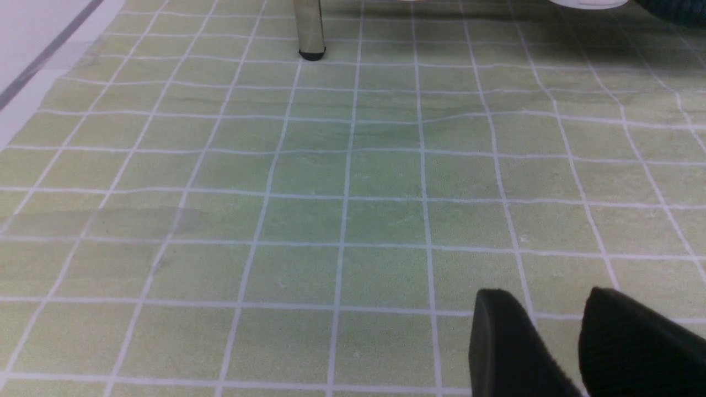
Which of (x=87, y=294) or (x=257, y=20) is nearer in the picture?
(x=87, y=294)

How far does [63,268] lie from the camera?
0.27 meters

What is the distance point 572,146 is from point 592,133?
0.075 ft

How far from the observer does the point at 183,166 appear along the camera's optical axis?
32.2 centimetres

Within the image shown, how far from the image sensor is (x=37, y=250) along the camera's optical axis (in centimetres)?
27.3

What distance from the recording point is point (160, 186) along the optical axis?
309mm

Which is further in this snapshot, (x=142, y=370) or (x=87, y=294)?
(x=87, y=294)

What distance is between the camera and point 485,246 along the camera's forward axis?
27.8 cm

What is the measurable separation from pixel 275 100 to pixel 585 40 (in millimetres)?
279

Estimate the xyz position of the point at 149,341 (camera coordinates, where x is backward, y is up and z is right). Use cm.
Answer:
(-23.6, -6.5, -9.7)

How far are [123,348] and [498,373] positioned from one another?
0.20 meters

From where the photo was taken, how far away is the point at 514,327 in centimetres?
9.4

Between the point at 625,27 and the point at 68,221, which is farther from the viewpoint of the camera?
the point at 625,27

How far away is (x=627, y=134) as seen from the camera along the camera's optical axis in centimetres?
35.0

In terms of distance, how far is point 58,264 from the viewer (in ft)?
0.87

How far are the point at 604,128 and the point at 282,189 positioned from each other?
0.23 metres

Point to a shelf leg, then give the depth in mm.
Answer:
(309, 27), 400 mm

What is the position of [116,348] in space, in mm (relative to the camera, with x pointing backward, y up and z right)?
(-233, -67, -111)
